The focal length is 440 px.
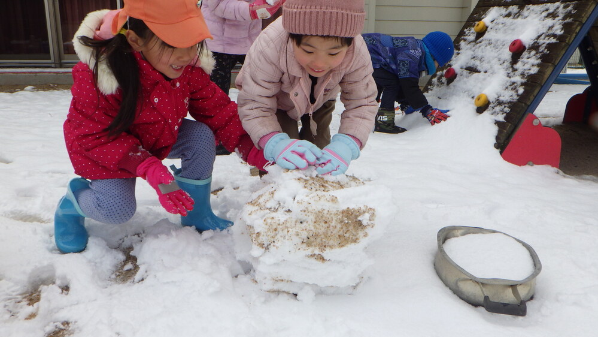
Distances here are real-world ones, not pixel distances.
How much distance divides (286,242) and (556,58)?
7.22 feet

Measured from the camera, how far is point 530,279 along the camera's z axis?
127 cm

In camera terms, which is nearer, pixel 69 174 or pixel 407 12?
pixel 69 174

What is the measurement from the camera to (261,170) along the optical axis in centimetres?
202

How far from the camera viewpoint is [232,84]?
5746 millimetres

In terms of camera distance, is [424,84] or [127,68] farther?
[424,84]

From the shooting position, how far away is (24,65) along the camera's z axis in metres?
5.73

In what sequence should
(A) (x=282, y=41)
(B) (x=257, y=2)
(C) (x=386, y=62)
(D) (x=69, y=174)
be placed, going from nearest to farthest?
(A) (x=282, y=41) → (D) (x=69, y=174) → (B) (x=257, y=2) → (C) (x=386, y=62)

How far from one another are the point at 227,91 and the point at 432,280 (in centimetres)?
198

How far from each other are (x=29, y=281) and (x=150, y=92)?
0.70 metres

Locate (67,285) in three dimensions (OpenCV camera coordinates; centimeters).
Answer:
(-71, 35, 134)

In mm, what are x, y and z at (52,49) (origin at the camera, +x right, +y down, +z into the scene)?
(-3196, -1543, 5719)

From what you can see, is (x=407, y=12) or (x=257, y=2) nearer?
(x=257, y=2)

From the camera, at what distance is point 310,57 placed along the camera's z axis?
58.1 inches

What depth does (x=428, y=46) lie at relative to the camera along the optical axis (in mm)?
3434

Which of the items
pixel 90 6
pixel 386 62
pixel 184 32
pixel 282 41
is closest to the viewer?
pixel 184 32

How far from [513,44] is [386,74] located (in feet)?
3.18

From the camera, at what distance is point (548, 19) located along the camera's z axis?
2.79 m

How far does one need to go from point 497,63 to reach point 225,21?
183 centimetres

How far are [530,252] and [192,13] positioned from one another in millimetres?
1307

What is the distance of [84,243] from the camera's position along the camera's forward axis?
4.90ft

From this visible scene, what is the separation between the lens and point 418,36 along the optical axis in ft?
21.0

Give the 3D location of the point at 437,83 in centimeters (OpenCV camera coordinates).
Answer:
(113, -69, 359)
